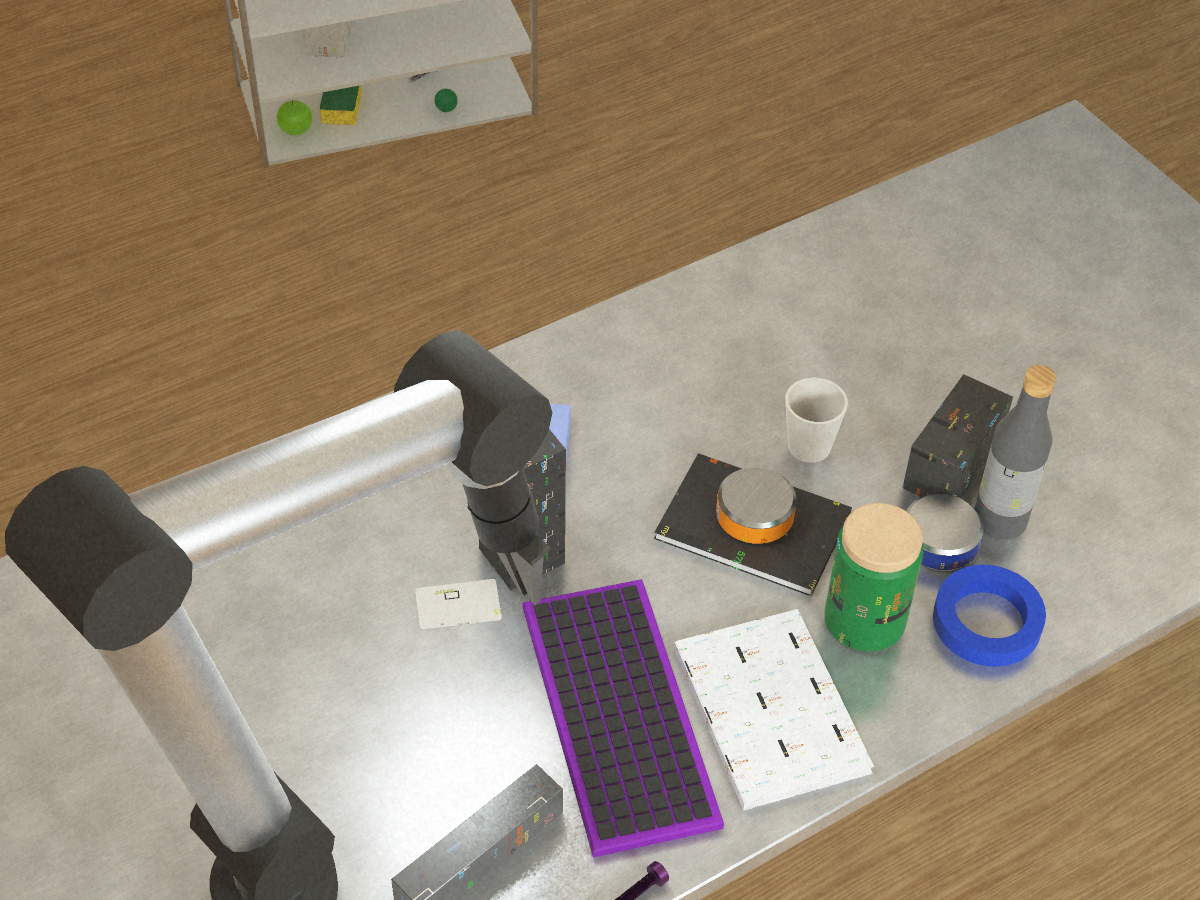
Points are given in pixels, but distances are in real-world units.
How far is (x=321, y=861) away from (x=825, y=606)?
23.63 inches

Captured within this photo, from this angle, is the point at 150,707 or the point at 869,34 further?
the point at 869,34

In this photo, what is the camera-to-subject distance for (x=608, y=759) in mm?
1889

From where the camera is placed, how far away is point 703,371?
2253mm

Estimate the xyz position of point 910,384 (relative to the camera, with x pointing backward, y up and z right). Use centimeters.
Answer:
(-224.5, 7.6, 36.2)

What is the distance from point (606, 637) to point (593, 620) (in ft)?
0.089

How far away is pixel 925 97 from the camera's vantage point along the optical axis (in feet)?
11.836

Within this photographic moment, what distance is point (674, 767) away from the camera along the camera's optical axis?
1885mm

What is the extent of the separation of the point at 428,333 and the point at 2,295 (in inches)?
28.41

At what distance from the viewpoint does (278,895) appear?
1.707 metres

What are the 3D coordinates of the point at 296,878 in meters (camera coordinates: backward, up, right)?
(-1.713, -0.382, -0.270)

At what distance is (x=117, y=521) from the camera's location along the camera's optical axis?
1300 mm

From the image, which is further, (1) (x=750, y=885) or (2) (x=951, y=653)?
(1) (x=750, y=885)

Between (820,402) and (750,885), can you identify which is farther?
(750,885)

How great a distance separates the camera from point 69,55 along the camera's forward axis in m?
3.641

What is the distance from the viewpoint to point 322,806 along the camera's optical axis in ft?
6.131

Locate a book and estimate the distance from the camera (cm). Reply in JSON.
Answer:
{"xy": [765, 561], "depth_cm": 205.8}

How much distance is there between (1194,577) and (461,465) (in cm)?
93.2
